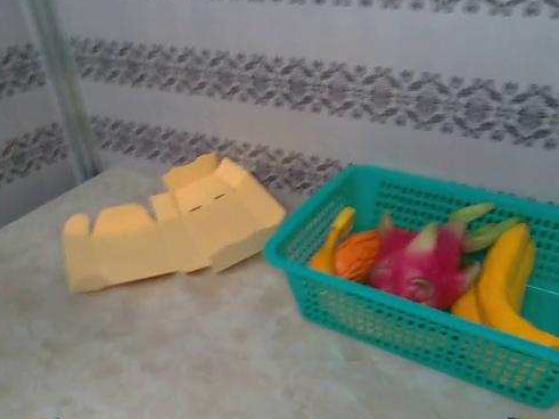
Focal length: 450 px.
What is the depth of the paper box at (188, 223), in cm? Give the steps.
Real size ≈ 31.0 cm
Opposite edges: (68, 280), (264, 188)
Apparent size = sqrt((264 - 68)^2 + (280 - 188)^2) = 217 px
Distance = focal length * real size / apparent size = 450 * 31.0 / 217 = 64.3 cm
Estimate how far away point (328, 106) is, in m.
0.617
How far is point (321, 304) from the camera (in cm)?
49.1
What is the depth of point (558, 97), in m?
0.488
